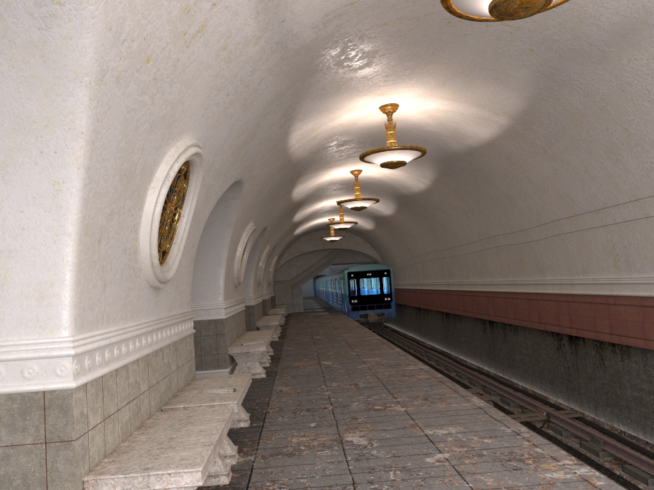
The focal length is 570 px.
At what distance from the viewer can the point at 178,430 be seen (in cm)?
375

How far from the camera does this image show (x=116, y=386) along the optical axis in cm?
353

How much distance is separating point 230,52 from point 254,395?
4.76 meters

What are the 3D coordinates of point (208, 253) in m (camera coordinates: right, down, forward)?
(-1.84, 0.13, 8.81)

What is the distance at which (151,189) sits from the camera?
4009mm

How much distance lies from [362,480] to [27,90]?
3217 mm

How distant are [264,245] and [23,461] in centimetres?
1247

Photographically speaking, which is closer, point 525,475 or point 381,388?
point 525,475

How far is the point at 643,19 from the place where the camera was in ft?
16.3

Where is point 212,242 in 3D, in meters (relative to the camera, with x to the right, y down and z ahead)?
(-1.77, -0.04, 8.75)

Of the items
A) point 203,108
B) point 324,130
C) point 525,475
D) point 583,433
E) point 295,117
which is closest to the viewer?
point 525,475

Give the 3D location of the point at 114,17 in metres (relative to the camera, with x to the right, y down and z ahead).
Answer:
(-0.96, -1.03, 2.57)

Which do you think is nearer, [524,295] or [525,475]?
[525,475]

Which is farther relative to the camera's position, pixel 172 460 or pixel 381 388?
pixel 381 388

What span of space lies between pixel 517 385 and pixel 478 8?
9728 millimetres

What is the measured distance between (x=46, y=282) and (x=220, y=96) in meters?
2.30

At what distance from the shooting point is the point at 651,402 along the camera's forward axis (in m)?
7.43

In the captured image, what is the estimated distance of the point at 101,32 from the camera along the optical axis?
2519 millimetres

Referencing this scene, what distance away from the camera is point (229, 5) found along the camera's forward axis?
3.62m

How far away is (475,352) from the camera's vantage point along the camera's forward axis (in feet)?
48.6

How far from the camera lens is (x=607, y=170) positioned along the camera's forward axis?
7232 millimetres

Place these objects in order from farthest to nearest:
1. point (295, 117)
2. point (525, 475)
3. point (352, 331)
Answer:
point (352, 331), point (295, 117), point (525, 475)

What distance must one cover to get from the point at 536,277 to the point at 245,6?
326 inches
